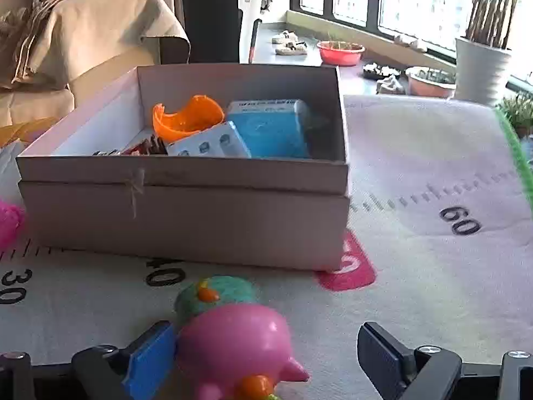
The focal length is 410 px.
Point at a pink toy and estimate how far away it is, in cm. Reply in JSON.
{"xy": [234, 349], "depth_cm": 12.1}
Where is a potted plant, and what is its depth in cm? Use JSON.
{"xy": [485, 52], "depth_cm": 146.2}
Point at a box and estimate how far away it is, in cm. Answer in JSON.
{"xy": [204, 209], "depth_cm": 21.0}
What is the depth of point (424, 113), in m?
0.384
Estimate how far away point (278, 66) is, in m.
0.341
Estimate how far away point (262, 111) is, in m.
0.300
